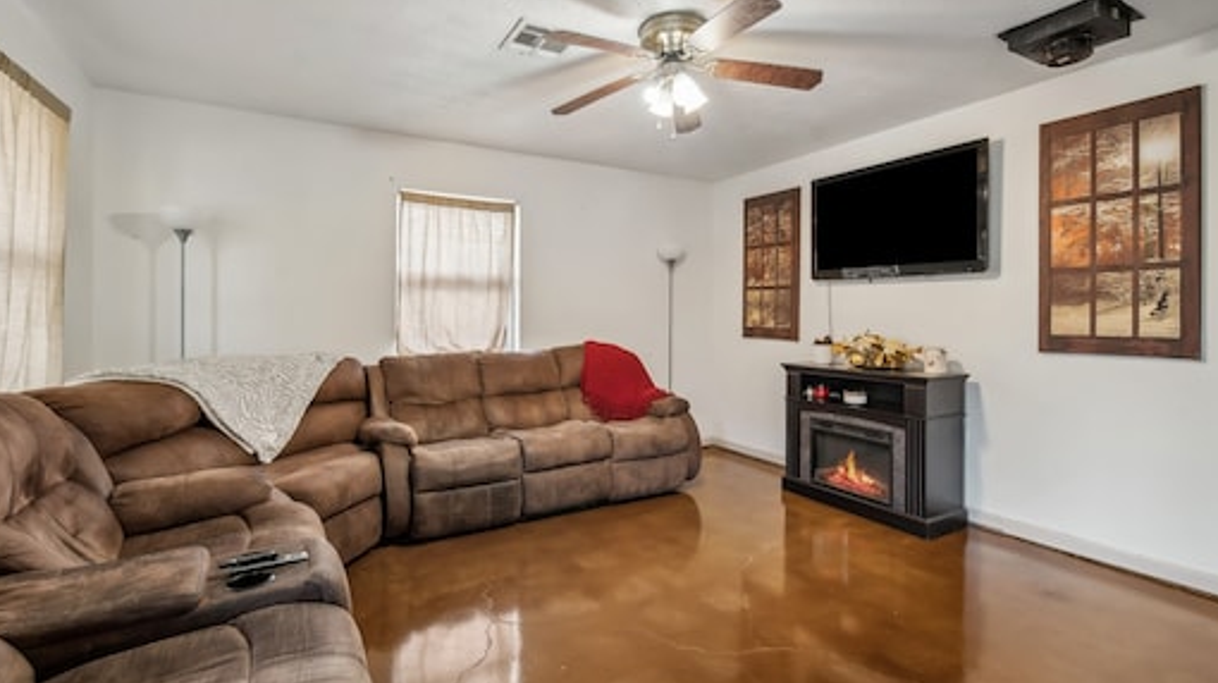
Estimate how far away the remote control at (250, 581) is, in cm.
163.3
